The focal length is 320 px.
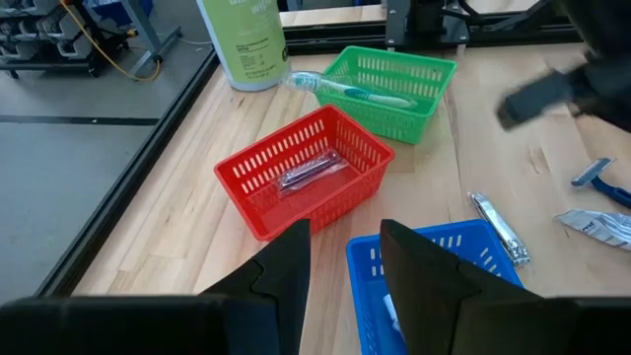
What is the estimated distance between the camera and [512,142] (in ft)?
1.205

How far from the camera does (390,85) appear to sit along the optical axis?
44.6 cm

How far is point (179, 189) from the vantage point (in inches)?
15.41

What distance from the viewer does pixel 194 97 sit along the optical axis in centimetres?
51.3

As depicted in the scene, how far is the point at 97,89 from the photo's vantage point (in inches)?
93.32

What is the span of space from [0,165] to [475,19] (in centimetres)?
260.5

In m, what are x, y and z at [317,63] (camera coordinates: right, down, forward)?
(0.000, -0.197, 0.538)

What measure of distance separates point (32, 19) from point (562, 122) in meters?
3.185

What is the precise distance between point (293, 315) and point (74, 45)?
10.020 ft

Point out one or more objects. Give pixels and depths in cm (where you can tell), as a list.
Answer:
- toothbrush [345,91]: 39.0 cm
- green basket [424,73]: 41.3 cm
- red basket [261,198]: 36.1 cm
- blue basket [371,304]

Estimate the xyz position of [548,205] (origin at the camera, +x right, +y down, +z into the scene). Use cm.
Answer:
(22.5, 2.5, 30.9)

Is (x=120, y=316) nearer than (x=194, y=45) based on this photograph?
Yes

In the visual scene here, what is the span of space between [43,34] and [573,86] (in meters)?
3.123

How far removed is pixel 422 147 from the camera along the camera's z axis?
381mm

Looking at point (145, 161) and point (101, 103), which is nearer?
point (145, 161)

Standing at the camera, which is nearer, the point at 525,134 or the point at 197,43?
the point at 525,134

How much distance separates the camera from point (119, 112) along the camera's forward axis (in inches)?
83.52

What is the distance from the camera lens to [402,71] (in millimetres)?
427
